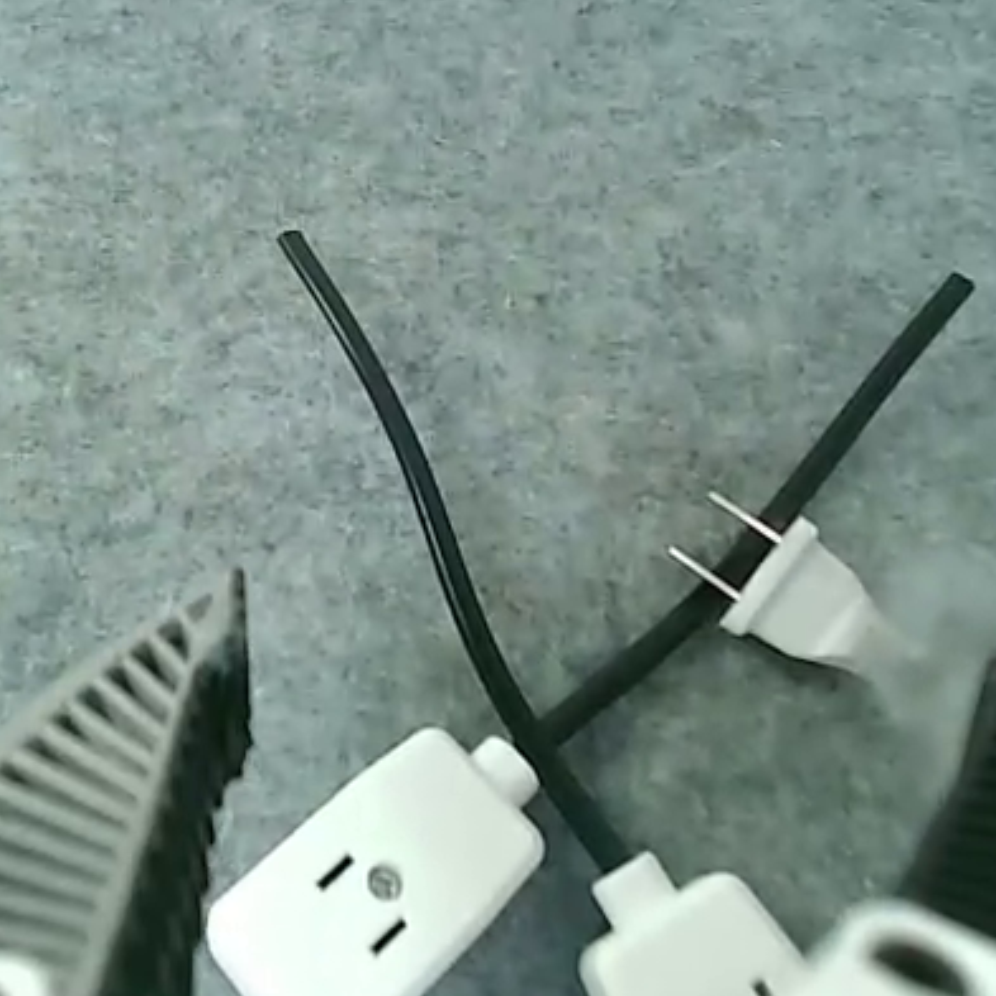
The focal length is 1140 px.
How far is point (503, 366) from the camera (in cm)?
24.0
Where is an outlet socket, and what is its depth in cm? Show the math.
Pixel: (376, 898)
Endpoints: (321, 809), (455, 961)
Size in pixels = √((455 − 321)² + (961 − 809)²) = 203 px
Physical size ≈ 3.0 cm
Depth = focal length × physical size / size in pixels = 1140 × 3.0 / 203 = 16.8 cm
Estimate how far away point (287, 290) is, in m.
0.250
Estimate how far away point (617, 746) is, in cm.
20.5
